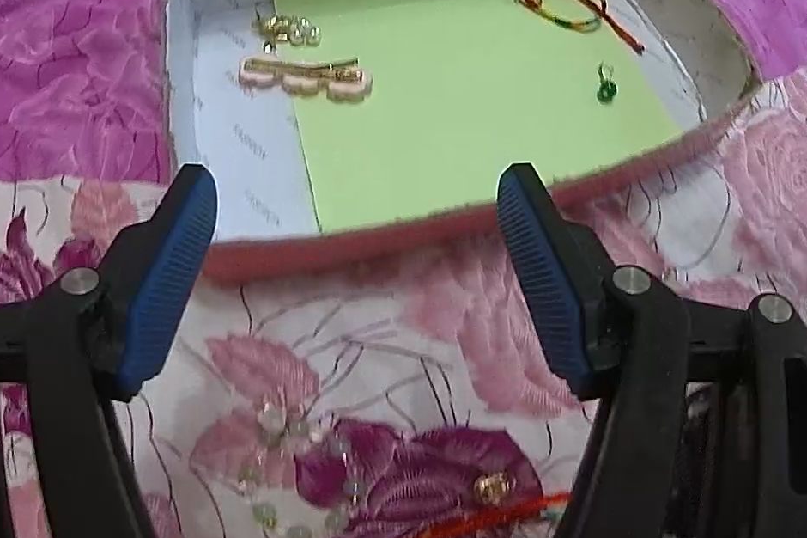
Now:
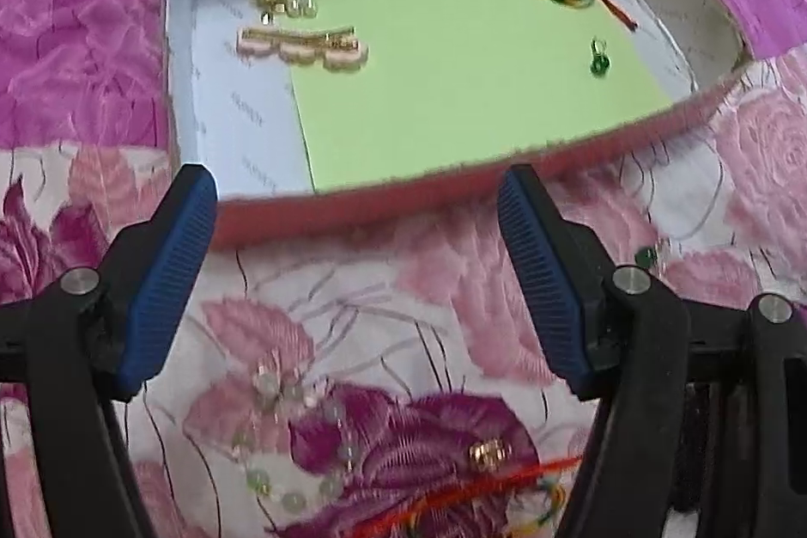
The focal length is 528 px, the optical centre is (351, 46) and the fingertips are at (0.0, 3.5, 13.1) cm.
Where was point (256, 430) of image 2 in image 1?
[262, 465]
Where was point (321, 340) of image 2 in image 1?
[326, 377]
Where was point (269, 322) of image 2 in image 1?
[273, 359]
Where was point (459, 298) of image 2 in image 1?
[465, 333]
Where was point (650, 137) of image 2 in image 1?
[658, 166]
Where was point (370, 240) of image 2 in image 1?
[374, 275]
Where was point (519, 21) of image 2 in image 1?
[525, 48]
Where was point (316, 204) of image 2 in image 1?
[319, 245]
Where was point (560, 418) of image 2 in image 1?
[563, 450]
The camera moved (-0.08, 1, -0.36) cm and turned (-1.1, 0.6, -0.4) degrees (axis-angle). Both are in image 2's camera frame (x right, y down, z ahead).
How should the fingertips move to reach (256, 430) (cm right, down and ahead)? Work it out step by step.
Match in image 1: (262, 465)
Lens distortion: too large to triangulate
Estimated depth ≈ 14.5 cm
Right of the camera ≈ -3.3 cm
Down from the camera ≈ 13.3 cm
Offset = (right, down, depth) − fingertips = (-3.3, 13.3, 14.5) − (0.0, 3.5, 13.1) = (-3.3, 9.8, 1.4) cm
Between the fingers? no
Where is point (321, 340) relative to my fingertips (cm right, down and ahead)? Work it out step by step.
Match in image 1: (326, 377)
Lens distortion: too large to triangulate
Estimated depth ≈ 17.1 cm
Right of the camera ≈ -1.1 cm
Down from the camera ≈ 10.7 cm
Offset = (right, down, depth) − fingertips = (-1.1, 10.7, 17.1) − (0.0, 3.5, 13.1) = (-1.1, 7.2, 4.0) cm
Between the fingers? no
